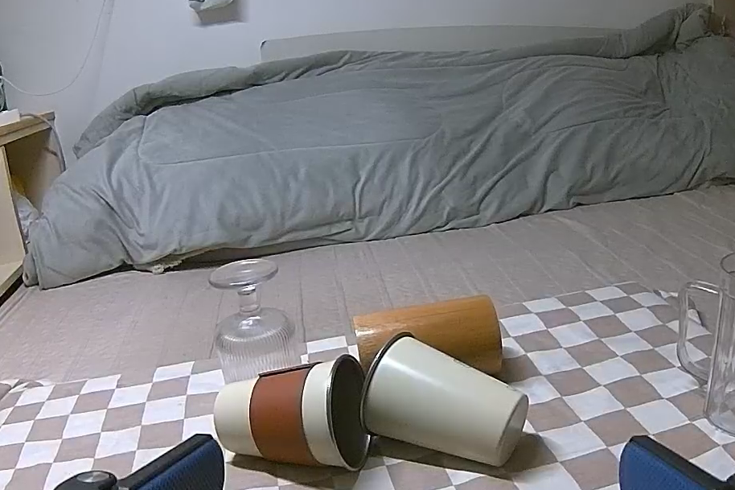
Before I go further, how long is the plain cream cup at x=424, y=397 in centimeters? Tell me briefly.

The physical length of the plain cream cup at x=424, y=397 comes to roughly 11.6 cm.

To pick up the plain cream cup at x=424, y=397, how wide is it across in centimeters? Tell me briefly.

The plain cream cup at x=424, y=397 is roughly 6.6 cm across.

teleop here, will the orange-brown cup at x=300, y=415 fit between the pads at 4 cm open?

No.

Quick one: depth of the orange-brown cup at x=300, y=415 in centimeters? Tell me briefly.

Relative to the camera, the orange-brown cup at x=300, y=415 sits at a depth of 40.1 cm.

